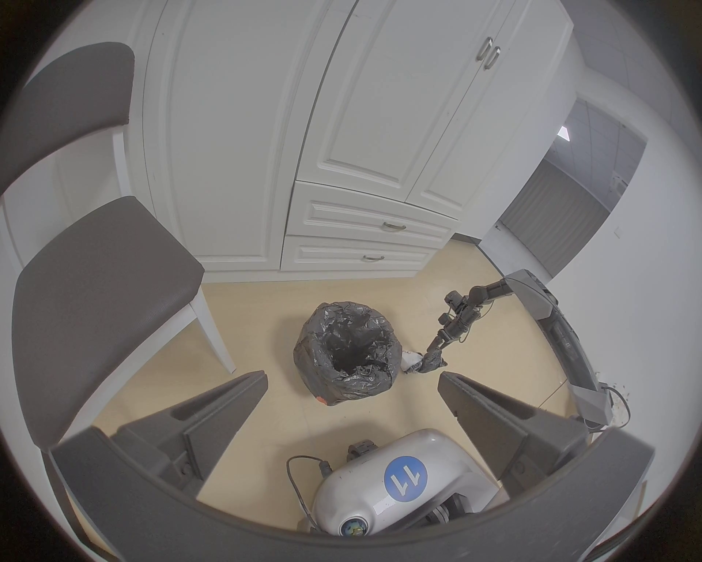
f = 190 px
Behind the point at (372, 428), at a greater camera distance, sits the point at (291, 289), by 260 mm.
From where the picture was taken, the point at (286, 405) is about 491 mm away.
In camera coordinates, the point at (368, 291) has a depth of 937 mm.
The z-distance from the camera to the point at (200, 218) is 444 mm.
